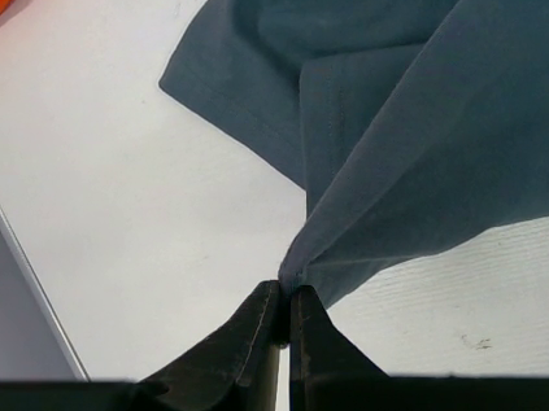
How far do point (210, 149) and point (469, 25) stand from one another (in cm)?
15.7

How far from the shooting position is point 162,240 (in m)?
0.34

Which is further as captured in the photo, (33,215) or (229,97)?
(33,215)

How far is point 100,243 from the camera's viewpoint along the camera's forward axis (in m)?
0.35

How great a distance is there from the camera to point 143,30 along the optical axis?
302 millimetres

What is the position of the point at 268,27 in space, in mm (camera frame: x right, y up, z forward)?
(-3, 92, 270)

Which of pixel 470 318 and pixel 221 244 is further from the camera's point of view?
pixel 221 244

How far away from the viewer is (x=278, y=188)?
0.30m

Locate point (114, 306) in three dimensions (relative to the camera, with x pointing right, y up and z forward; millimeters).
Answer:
(-113, -72, 365)

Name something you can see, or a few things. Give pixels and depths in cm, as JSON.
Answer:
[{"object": "pinched cloth", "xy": [454, 110], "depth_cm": 23.7}]

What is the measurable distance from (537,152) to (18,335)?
0.39 metres

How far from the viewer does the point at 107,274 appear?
35.9 centimetres

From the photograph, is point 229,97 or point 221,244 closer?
point 229,97

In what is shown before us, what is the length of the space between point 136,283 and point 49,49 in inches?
6.22

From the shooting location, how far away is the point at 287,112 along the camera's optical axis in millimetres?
278

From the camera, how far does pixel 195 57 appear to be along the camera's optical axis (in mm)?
284

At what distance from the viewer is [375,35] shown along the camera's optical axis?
259mm

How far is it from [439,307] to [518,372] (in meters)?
0.06
